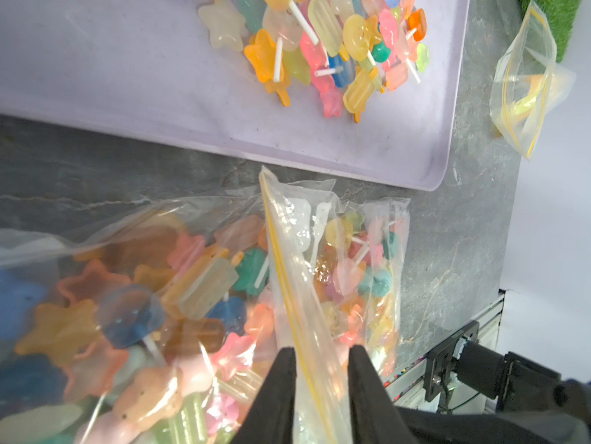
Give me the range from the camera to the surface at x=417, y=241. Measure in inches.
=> The camera is 10.4 inches from the surface at x=417, y=241.
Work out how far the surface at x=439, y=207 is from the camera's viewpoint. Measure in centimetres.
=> Looks like 28.7 centimetres.
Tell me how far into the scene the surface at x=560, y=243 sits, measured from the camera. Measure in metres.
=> The depth is 0.477 metres.
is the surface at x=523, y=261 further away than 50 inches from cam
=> nope
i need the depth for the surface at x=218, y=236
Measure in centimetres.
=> Roughly 13.4 centimetres from the viewpoint.
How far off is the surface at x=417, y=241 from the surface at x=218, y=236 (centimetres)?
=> approx 21.8 centimetres
